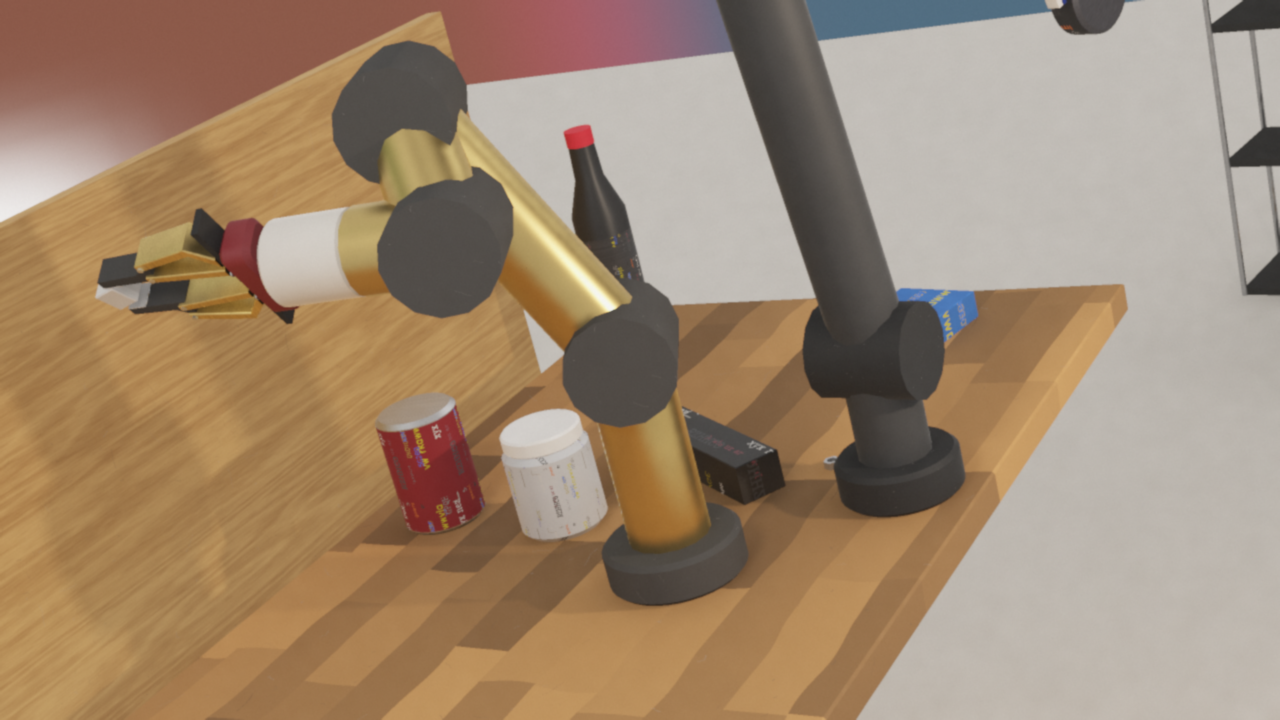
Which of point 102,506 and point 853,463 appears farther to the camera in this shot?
point 102,506

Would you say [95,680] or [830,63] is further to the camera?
[830,63]

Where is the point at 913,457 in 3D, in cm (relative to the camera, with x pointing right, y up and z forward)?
(21.8, -7.8, 150.2)

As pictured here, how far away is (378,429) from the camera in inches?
65.38

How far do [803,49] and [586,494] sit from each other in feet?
1.472

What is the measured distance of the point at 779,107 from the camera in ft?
4.485

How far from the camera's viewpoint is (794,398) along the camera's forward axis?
1.776 meters

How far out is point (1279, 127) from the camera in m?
3.672

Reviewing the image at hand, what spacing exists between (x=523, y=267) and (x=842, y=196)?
244mm

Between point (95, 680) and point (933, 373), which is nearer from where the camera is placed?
point (933, 373)

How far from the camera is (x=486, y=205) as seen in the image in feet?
4.274

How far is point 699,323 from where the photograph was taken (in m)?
2.033

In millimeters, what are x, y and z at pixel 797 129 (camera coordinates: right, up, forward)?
(115, 168, 1374)

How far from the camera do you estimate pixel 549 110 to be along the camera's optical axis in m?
6.717

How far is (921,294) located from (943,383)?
0.560ft

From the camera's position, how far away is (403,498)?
5.504 ft

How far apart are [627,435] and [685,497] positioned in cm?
7.1
